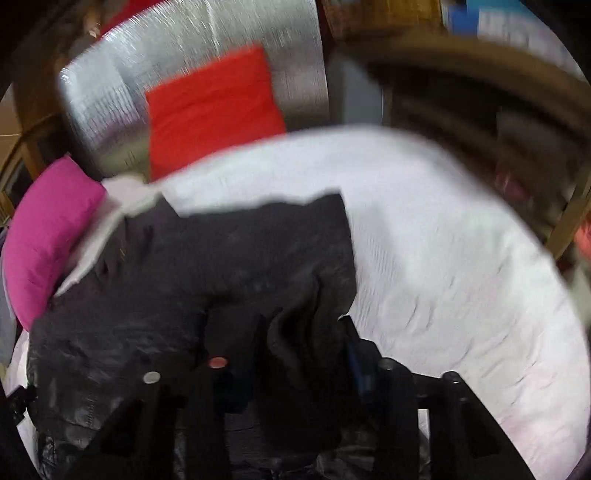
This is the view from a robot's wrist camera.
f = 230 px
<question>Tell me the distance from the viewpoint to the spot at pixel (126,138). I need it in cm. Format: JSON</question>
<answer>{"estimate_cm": 55.9}</answer>
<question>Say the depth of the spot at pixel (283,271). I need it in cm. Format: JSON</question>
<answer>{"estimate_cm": 18.3}</answer>
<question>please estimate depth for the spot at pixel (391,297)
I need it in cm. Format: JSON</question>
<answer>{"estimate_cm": 17.1}</answer>
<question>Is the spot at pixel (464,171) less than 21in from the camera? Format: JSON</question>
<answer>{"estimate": true}</answer>
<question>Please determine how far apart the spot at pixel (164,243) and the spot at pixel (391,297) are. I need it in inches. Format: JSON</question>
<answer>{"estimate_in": 9.2}</answer>
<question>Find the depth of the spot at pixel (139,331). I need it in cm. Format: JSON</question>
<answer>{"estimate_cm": 14.9}</answer>
